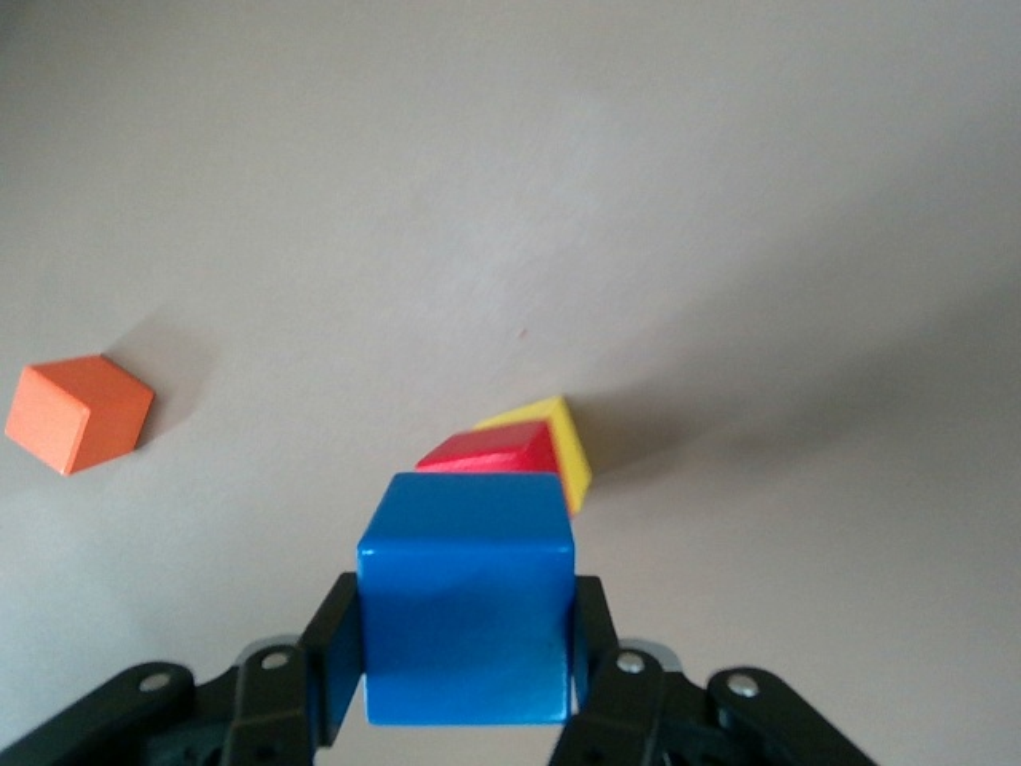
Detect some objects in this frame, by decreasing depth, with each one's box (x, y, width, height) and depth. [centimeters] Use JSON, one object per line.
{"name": "orange cube", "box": [5, 356, 150, 120], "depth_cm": 35.0}
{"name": "yellow cube", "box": [474, 396, 118, 119], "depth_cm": 30.5}
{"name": "red cube", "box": [416, 421, 144, 53], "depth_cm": 23.7}

